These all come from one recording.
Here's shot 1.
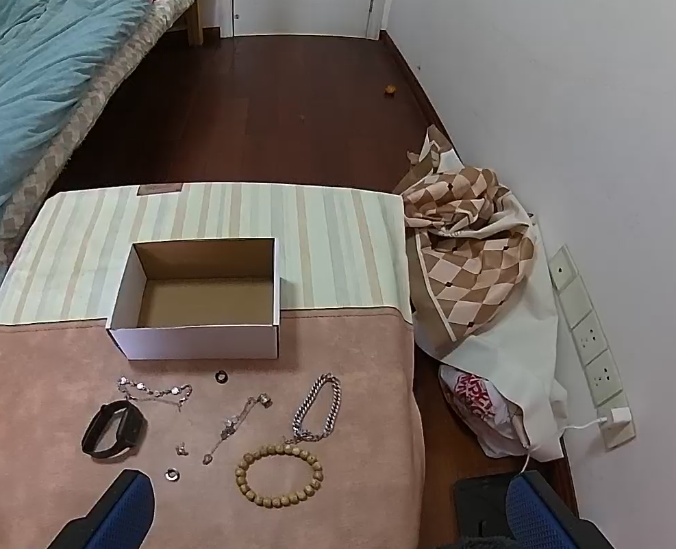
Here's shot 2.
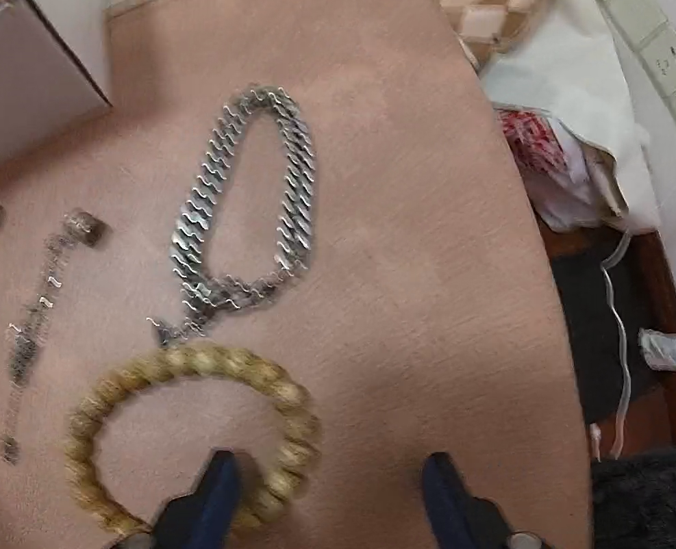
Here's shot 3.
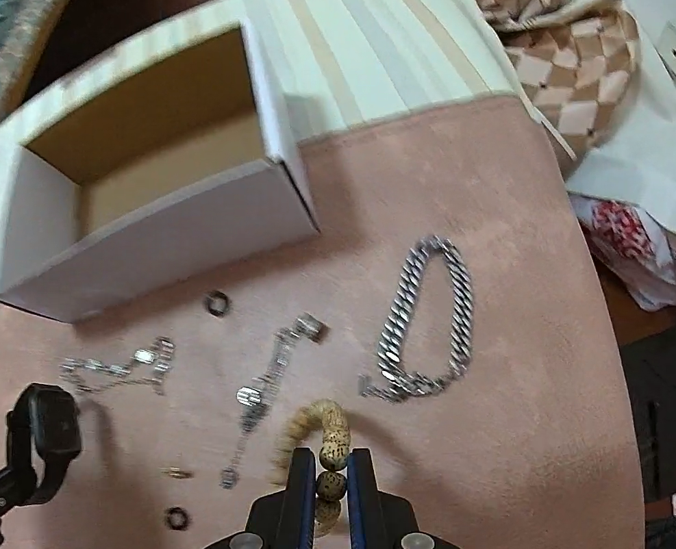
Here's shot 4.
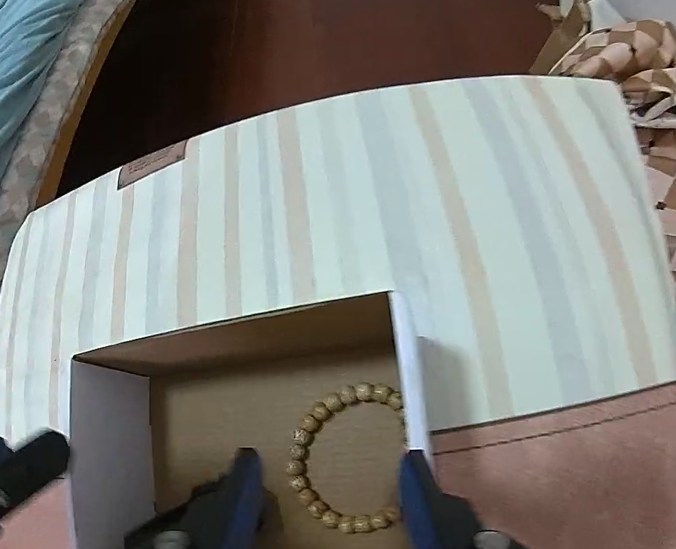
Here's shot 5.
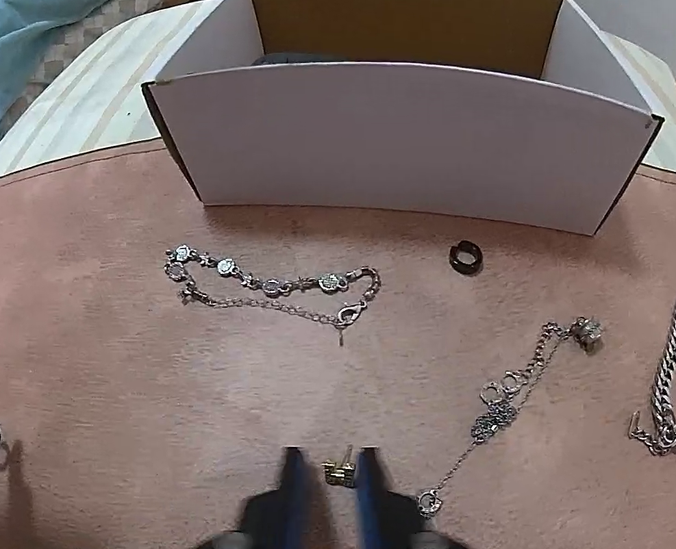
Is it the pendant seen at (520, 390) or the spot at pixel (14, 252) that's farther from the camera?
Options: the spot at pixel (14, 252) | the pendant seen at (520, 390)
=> the spot at pixel (14, 252)
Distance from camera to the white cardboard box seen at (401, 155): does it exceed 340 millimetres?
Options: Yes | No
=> No
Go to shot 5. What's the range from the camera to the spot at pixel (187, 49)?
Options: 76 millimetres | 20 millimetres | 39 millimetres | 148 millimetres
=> 148 millimetres
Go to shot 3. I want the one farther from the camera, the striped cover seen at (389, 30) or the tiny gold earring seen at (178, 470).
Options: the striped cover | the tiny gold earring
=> the striped cover
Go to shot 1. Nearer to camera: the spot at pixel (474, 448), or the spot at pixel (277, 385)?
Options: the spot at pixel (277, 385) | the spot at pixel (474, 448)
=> the spot at pixel (277, 385)
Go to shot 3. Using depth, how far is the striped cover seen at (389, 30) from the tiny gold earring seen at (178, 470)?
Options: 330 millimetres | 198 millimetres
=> 330 millimetres
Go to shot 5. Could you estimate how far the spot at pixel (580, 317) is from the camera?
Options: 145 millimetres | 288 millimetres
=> 145 millimetres
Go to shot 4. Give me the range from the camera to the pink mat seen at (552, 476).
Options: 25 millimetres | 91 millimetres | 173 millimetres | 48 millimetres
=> 173 millimetres
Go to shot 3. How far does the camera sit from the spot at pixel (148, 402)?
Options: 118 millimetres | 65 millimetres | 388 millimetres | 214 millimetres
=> 214 millimetres
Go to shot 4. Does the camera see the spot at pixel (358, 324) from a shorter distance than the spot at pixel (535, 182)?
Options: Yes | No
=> Yes
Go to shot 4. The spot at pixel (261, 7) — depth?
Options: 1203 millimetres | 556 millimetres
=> 1203 millimetres
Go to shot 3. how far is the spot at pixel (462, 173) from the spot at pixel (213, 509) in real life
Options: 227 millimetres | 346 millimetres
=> 227 millimetres
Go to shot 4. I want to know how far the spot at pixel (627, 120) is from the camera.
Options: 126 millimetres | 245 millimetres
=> 245 millimetres
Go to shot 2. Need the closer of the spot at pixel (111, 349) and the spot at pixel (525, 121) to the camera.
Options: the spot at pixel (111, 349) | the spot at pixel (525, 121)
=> the spot at pixel (111, 349)
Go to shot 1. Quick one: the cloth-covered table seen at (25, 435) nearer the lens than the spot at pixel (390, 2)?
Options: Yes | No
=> Yes
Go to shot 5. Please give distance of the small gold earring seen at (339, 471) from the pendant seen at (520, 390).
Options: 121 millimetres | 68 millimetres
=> 68 millimetres
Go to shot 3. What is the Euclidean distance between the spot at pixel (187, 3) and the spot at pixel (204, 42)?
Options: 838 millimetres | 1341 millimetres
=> 1341 millimetres
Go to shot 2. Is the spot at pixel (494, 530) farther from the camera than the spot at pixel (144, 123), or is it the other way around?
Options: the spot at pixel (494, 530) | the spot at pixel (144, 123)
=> the spot at pixel (144, 123)
